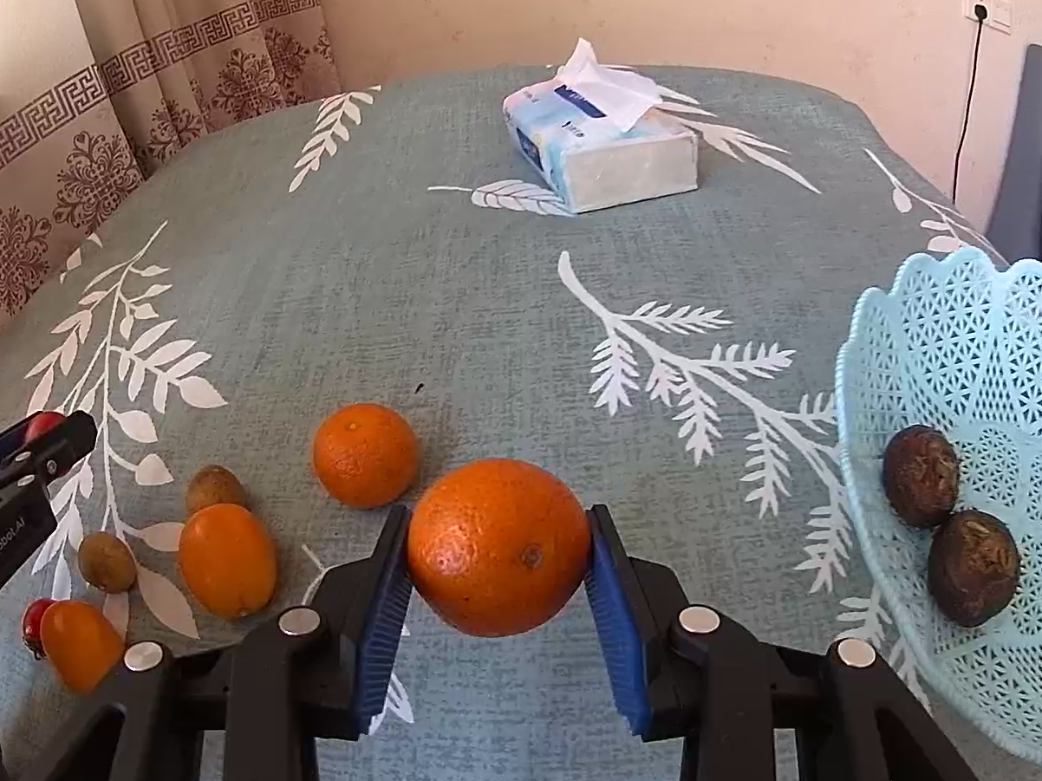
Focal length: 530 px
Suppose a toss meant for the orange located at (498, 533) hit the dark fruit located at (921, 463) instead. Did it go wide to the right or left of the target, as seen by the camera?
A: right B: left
A
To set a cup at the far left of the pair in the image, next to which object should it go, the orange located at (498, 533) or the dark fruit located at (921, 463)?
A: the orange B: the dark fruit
A
